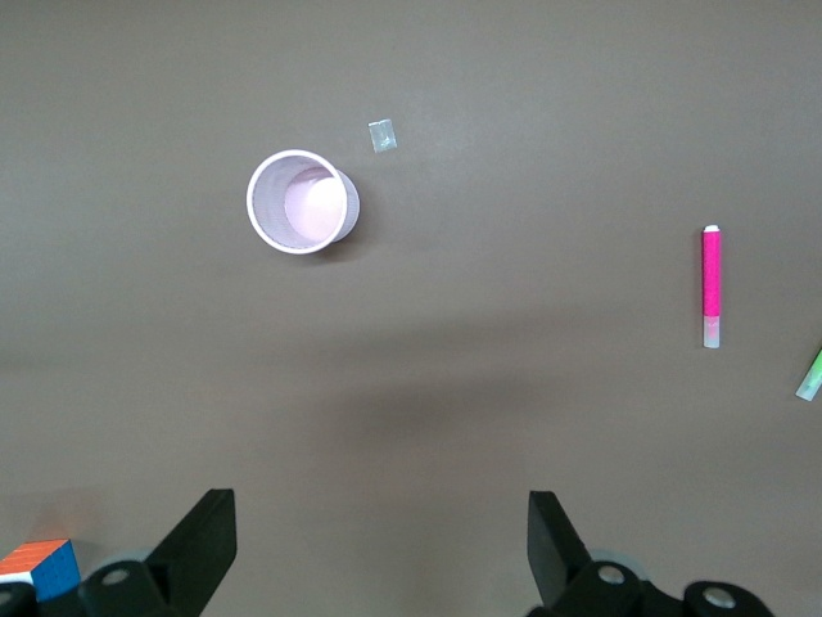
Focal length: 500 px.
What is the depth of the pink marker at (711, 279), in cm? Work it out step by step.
Actual size ≈ 13.3 cm
Edge pixels: (711, 225), (711, 347)
Size in the image = 347 - 225 = 122 px
Depth = focal length × actual size / size in the image = 500 × 13.3 / 122 = 54.5 cm
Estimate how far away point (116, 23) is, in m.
0.505
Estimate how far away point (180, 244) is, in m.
0.544
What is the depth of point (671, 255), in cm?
52.9
